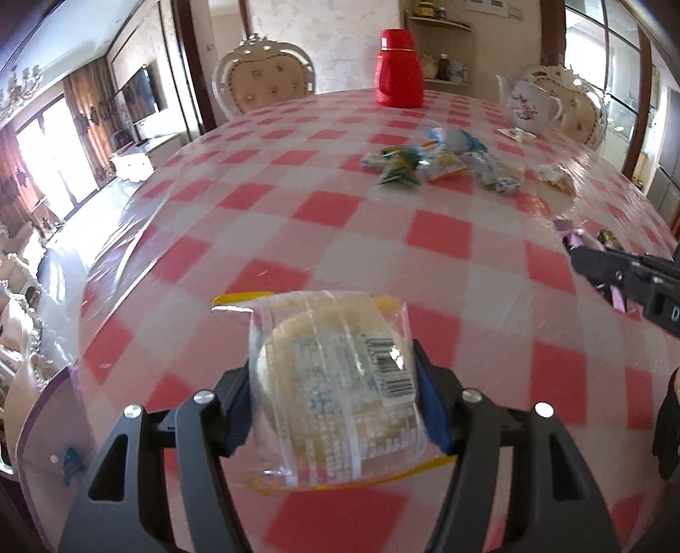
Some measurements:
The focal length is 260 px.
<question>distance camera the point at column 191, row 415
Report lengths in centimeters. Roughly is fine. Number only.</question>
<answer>6</answer>
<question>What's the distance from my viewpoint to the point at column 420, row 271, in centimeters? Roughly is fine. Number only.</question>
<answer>19</answer>
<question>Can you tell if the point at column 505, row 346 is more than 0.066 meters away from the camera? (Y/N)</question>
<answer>Y</answer>
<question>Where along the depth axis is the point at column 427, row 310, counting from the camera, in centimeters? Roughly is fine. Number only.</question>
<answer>16</answer>
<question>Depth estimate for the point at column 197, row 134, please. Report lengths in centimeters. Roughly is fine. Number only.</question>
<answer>210</answer>
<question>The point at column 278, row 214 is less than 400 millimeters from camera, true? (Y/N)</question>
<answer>Y</answer>
